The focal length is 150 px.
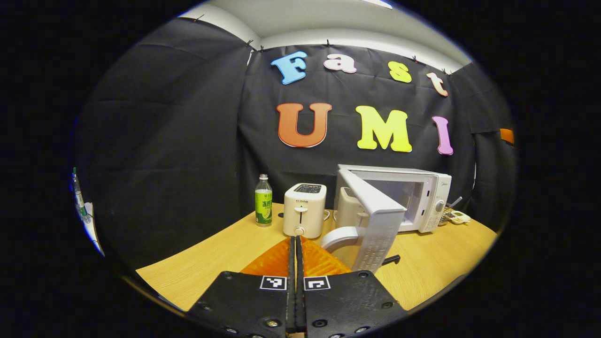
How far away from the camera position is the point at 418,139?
0.67 meters

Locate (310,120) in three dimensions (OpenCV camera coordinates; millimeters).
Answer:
(63, -322, 785)

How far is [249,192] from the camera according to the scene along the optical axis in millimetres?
861

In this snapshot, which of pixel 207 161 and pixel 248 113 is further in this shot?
pixel 248 113

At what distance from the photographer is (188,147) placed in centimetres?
56.6

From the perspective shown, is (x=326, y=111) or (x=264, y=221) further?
(x=326, y=111)

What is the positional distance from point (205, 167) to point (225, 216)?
0.34 metres

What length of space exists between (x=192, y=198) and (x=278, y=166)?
505 mm

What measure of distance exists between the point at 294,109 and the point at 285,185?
49.3 cm

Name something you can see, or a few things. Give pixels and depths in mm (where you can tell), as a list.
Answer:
- clear bottle (263,201)
- boxy white toaster (304,211): 403 mm
- white microwave oven (412,197): 415 mm
- pale wood-grain table (436,263)
- curved grey handle (336,236)

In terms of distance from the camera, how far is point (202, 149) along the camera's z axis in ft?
2.07

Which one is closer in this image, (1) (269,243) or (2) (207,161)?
(1) (269,243)

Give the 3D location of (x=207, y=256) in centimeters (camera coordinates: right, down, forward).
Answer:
(-22.2, 23.5, 25.9)

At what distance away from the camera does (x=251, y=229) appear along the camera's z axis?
1.483ft

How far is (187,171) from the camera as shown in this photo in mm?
572

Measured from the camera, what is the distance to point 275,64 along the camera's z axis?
31.31 inches

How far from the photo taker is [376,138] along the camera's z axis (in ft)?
2.40

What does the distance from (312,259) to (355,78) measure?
1045 mm
